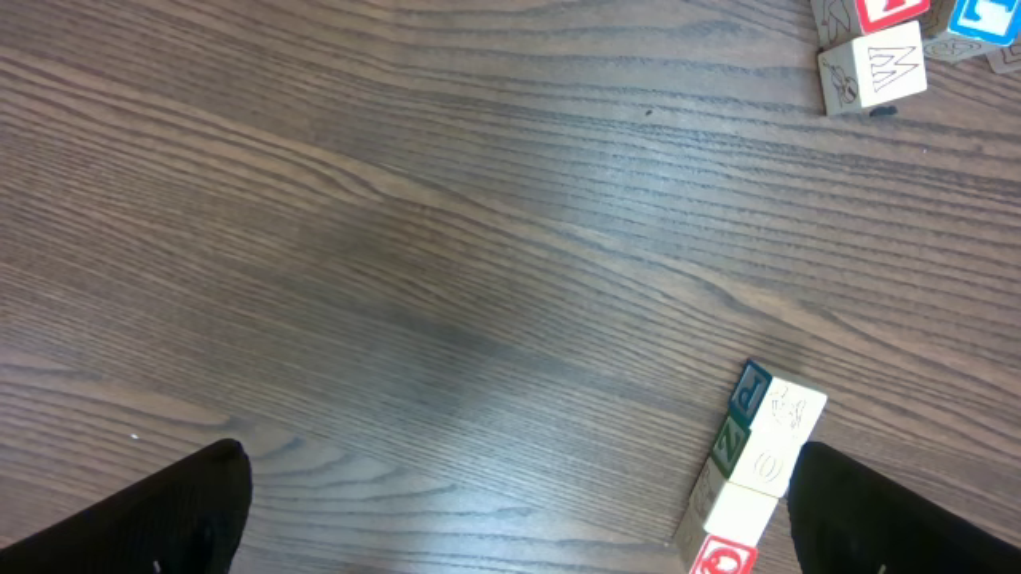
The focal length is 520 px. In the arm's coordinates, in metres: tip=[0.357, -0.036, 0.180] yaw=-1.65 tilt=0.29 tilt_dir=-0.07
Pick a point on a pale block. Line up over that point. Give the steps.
Pale block: at (870, 69)
Going straight down, the gripper lands at: (511, 293)
Gap right in the image ≈ 0.158 m
Gap up in the image ≈ 0.109 m
Image right, in the arm's axes = (cos(yaw), sin(yaw)) = (cos(-1.65), sin(-1.65)) = (-0.079, -0.997)
Image up, in the arm's axes = (-sin(yaw), cos(yaw)) = (0.997, -0.079)
Move = gap right × image right + gap up × image up = 0.158 × (-0.079, -0.997) + 0.109 × (0.997, -0.079) = (0.096, -0.166) m
Goal = tip + move = (0.357, -0.036) + (0.096, -0.166) = (0.453, -0.202) m
Distance to move = √(0.096² + (-0.166)²) = 0.192 m
Lined up already (within 0.02 m)? 0.192 ≥ 0.02, so no
